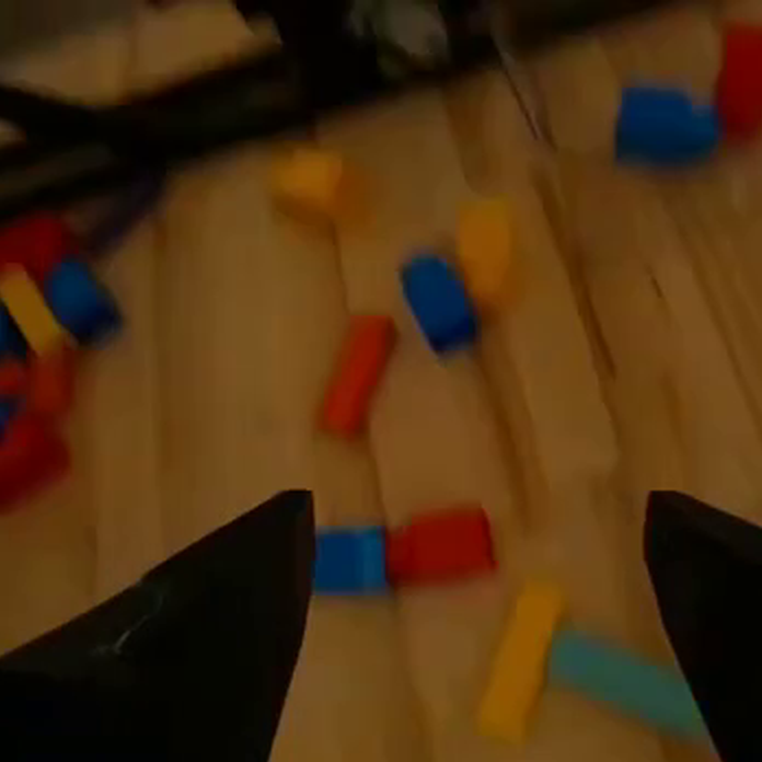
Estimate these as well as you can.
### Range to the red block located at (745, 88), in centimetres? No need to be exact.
40 cm.

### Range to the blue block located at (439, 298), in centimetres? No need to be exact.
40 cm.

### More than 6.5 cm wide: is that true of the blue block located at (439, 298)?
No.

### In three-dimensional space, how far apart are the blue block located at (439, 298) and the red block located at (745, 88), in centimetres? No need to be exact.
21 cm.

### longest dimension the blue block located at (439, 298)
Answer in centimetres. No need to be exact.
6 cm.

